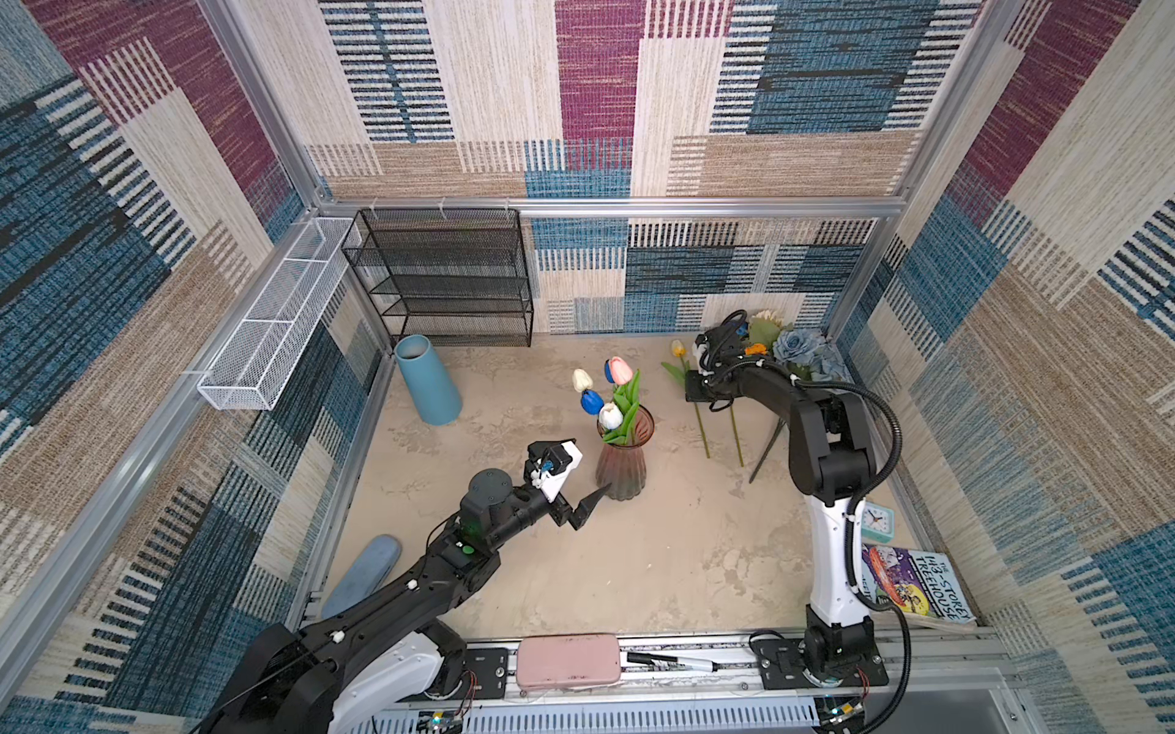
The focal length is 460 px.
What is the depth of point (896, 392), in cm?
103.9
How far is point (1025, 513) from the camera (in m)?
0.72
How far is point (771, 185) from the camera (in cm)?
96.9
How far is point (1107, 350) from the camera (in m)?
0.60
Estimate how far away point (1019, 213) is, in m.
0.72
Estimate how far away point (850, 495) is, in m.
0.62
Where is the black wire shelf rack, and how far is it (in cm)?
(461, 276), 113.2 cm
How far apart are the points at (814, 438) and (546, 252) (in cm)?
72.8
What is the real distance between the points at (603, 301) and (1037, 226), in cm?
82.0
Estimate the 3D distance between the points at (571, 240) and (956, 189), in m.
0.75
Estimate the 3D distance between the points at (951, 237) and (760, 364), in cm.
46.3
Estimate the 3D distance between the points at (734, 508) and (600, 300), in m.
0.60
